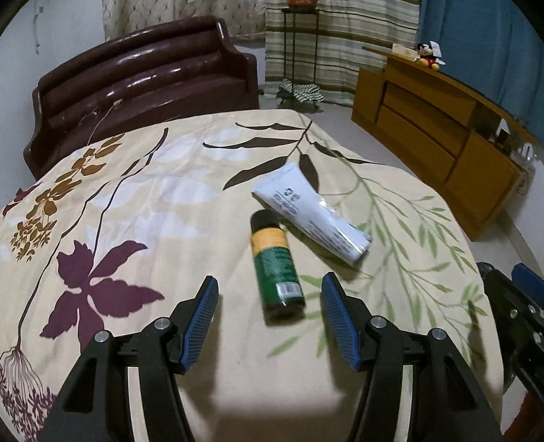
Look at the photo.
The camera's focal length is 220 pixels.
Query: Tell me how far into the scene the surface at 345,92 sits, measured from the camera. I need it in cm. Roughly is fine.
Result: About 177 cm from the camera.
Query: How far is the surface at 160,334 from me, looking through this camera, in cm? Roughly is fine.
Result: 6 cm.
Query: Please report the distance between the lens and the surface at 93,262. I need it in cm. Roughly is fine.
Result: 13 cm from the camera.
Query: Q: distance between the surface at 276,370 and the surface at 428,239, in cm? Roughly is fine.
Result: Best guess: 15 cm.
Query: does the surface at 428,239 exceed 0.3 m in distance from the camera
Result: no
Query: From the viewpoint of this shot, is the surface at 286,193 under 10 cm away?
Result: no
